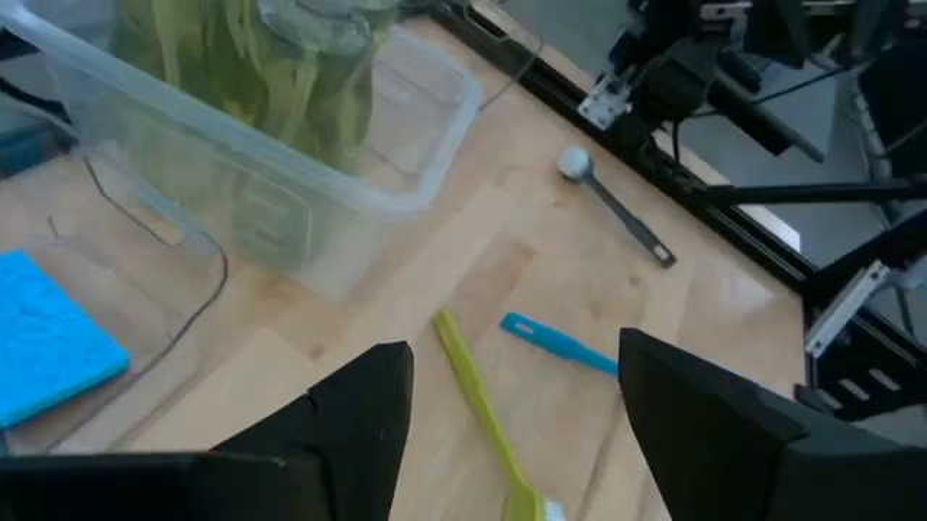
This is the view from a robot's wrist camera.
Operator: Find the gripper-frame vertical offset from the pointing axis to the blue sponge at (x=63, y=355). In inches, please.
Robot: 3.3 in down.
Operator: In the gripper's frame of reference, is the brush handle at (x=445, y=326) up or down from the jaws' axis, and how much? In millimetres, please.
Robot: 131 mm down.
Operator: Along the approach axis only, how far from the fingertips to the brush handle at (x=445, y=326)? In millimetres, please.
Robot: 262 mm.
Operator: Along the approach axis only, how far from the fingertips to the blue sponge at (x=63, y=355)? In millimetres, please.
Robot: 134 mm.
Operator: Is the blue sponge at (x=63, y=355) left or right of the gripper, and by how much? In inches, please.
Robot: 9.5 in to the left.
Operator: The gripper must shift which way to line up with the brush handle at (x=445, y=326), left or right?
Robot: Left.
